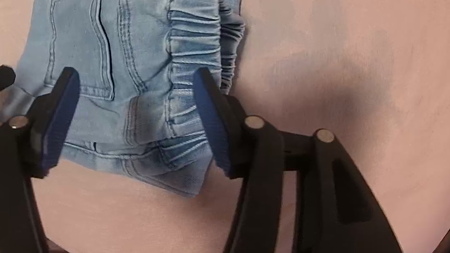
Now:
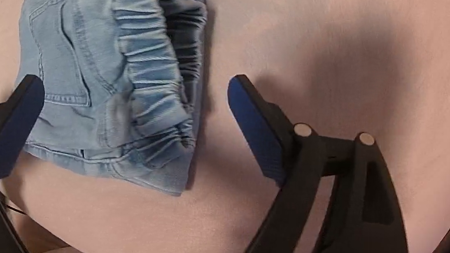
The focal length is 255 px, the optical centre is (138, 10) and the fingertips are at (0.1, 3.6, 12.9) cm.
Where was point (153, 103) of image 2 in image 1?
[193, 105]
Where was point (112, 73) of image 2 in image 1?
[150, 70]
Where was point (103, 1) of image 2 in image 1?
out of view
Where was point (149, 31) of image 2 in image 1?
[203, 36]
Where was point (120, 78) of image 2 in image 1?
[156, 77]
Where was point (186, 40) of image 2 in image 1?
[224, 51]
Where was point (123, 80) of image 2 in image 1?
[160, 79]
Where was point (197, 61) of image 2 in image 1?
[231, 71]
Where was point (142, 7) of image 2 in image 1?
[202, 13]
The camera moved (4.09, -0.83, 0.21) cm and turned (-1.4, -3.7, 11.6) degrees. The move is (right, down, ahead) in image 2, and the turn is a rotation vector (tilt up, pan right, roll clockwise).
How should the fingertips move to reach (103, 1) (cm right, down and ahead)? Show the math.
Same point in image 1: out of view, so can't triangulate
Estimated depth ≈ 14.1 cm
Right of the camera = (x - centre x) · depth / focal length = (103 - 138) · 14.1 / 255 = -1.9 cm
Down from the camera = (y - centre y) · depth / focal length = (1 - 10) · 14.1 / 255 = -0.5 cm
Offset = (right, down, depth) - fingertips = (-1.9, -0.5, 14.1) - (0.1, 3.6, 12.9) = (-2.0, -4.1, 1.2) cm
Between the fingers? no
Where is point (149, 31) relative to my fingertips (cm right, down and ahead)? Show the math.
Same point in image 1: (203, 36)
Lens distortion: small
With the camera's turn undone = (203, 36) rotated by (1.4, 3.7, -11.6) degrees = (224, 15)
Disparity in x = 224 - 149 = 75 px
Pixels from centre = 224 - 138 = 86 px
Depth = (focal length · move right - pixels from centre · move ahead) / disparity = (255 · 4.09 - 86 · 0.21) / 75 = (1042.95 - 18.06) / 75 = 1024.89 / 75 = 13.7 cm
Right of the camera = (x - centre x) · depth / focal length = (149 - 138) · 13.7 / 255 = 0.6 cm
Down from the camera = (y - centre y) · depth / focal length = (31 - 10) · 13.7 / 255 = 1.1 cm
Offset = (right, down, depth) - fingertips = (0.6, 1.1, 13.7) - (0.1, 3.6, 12.9) = (0.5, -2.5, 0.8) cm
Between the fingers? no
